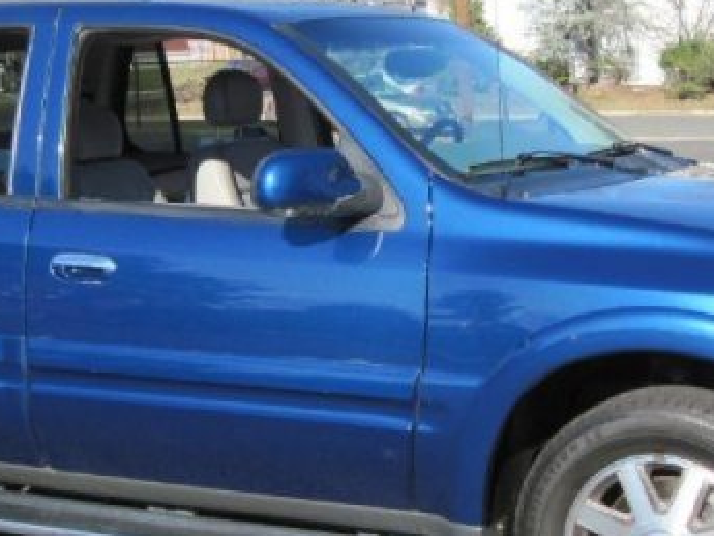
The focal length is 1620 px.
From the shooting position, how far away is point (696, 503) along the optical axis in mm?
4206

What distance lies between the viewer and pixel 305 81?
15.7 feet

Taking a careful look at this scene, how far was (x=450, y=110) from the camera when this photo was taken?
16.6 feet

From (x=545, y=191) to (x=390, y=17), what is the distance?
1.14m

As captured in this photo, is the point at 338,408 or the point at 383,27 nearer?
the point at 338,408

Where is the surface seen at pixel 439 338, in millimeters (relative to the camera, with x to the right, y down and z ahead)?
(222, 189, 4364)

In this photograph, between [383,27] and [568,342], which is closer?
[568,342]

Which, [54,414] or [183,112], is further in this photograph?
[183,112]

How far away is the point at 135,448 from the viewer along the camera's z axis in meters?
4.82

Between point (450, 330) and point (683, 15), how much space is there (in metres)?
51.2

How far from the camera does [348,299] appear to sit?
4453 mm

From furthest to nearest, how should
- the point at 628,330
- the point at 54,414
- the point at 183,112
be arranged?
the point at 183,112
the point at 54,414
the point at 628,330

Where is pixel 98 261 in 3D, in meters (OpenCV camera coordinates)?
(-0.77, -0.02, 4.79)

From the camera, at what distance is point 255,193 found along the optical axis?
176 inches

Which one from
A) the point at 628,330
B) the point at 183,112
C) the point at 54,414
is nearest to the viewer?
the point at 628,330

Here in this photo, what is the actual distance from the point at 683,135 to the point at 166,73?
2441cm

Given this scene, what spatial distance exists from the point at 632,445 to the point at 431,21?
2011 mm

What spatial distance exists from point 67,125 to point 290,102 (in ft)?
2.73

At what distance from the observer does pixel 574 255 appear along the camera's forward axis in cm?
427

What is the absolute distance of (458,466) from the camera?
4393mm

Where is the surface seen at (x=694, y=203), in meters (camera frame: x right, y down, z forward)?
(0.95, -0.18, 4.57)

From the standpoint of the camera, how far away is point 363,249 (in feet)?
14.7

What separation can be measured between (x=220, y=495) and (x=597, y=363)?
120 centimetres
